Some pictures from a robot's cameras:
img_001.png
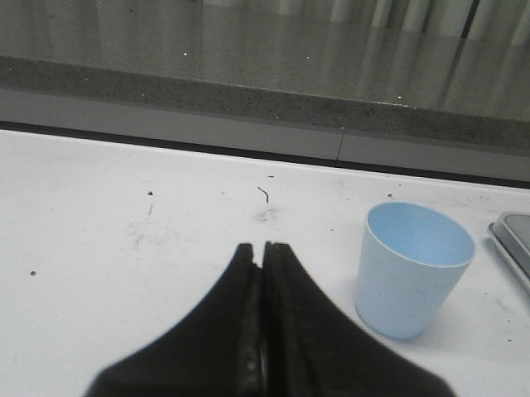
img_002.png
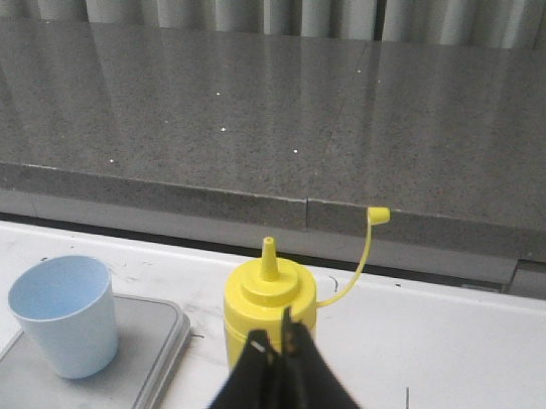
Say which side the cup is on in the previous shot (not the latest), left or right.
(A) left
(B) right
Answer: (B)
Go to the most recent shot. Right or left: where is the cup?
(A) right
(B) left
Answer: (B)
